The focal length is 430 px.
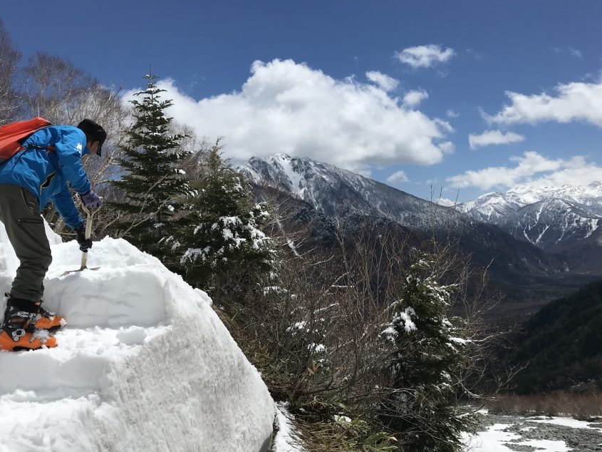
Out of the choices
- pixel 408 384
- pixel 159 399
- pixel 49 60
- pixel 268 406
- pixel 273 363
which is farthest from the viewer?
pixel 49 60

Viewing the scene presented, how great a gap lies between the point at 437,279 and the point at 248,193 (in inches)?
209

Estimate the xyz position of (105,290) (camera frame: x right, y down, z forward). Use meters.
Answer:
(-1.26, 0.42, 2.71)

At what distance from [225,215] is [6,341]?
27.8 ft

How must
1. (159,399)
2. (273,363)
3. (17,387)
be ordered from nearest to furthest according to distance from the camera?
(17,387)
(159,399)
(273,363)

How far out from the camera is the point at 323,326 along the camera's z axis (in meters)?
6.29

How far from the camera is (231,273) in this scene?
9776mm

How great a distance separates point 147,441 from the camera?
2.32 meters

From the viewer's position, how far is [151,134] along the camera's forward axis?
13.8 meters

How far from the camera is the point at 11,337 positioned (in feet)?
7.47

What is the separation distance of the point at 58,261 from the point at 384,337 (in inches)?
278

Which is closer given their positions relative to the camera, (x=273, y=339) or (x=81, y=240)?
(x=81, y=240)

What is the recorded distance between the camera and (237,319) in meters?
7.07

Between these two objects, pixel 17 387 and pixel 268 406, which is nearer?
pixel 17 387

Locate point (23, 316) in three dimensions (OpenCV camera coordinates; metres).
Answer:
(-1.57, 0.51, 2.37)

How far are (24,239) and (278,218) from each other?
1060 centimetres

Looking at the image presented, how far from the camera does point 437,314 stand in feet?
33.2

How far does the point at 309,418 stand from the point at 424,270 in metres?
6.55

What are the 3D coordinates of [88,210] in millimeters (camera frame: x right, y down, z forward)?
(-1670, -120, 3302)

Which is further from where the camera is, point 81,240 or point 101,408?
point 81,240

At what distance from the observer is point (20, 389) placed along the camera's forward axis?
6.90 feet

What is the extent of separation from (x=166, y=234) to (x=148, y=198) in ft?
4.21

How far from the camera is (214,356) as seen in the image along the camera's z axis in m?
3.14
